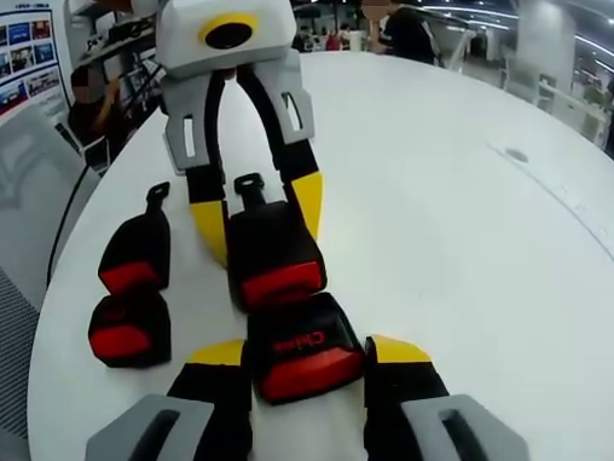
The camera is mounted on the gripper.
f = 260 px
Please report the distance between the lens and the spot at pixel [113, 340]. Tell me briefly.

I'd estimate 10 cm.

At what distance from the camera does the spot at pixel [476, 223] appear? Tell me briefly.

The spot at pixel [476, 223] sits about 18 cm away.

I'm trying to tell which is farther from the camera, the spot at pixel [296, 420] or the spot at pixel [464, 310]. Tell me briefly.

The spot at pixel [464, 310] is further away.

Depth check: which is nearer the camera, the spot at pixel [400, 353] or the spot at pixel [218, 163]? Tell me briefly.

The spot at pixel [400, 353] is the nearer one.

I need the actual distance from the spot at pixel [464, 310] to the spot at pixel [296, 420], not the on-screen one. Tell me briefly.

Around 12 cm, point to point.

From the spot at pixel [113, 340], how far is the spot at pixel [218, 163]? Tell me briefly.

About 13 cm apart.

